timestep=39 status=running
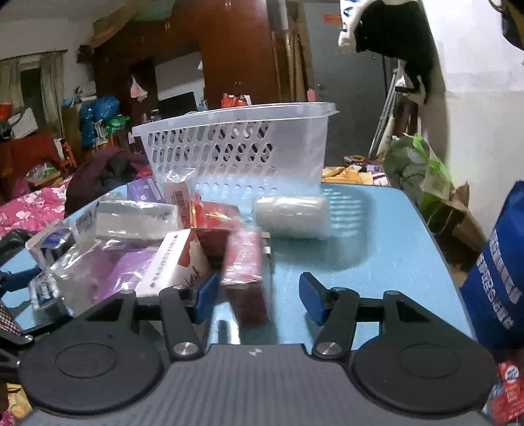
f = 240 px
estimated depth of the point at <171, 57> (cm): 252.5
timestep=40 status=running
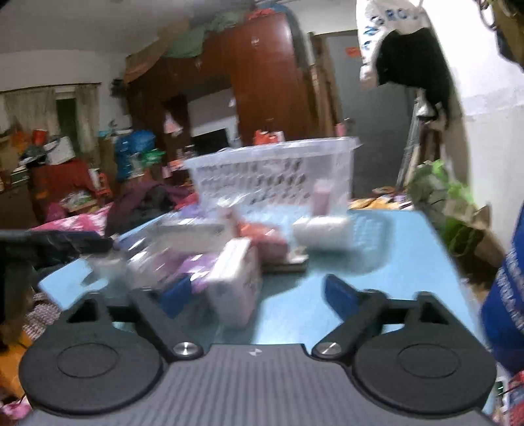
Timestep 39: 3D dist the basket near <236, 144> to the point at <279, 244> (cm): 12.0
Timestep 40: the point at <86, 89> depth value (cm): 273.9
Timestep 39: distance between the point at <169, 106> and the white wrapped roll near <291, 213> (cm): 312.2
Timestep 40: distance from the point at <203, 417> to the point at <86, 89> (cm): 437.2
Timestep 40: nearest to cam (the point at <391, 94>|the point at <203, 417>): point at <203, 417>
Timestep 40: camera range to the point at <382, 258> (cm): 26.0
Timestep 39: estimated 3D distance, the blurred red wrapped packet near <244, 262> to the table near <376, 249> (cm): 14.7
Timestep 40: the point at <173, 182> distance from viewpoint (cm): 313.7
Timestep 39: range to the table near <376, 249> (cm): 21.7
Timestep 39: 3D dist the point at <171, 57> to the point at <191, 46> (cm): 48.5
